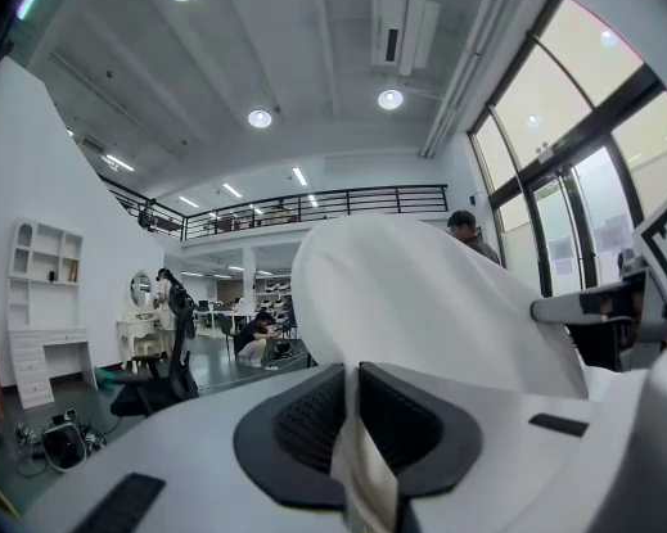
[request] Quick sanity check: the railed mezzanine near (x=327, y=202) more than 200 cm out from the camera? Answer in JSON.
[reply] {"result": true}
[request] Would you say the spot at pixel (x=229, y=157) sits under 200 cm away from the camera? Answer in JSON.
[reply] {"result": false}
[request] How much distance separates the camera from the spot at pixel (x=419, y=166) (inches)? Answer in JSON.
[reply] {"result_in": 176.5}
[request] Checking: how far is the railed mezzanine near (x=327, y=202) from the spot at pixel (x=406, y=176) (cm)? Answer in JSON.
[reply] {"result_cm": 215.4}
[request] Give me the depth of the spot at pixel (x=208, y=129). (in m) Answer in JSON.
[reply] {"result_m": 4.028}
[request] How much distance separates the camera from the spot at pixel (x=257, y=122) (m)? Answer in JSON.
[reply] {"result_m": 3.378}
